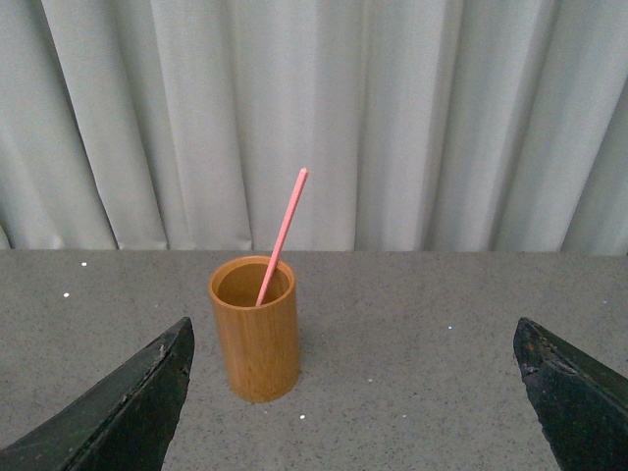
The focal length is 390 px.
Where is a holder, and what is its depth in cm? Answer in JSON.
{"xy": [255, 329], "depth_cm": 34.6}
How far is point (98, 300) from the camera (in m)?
0.540
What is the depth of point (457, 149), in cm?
61.1
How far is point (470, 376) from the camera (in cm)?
42.9
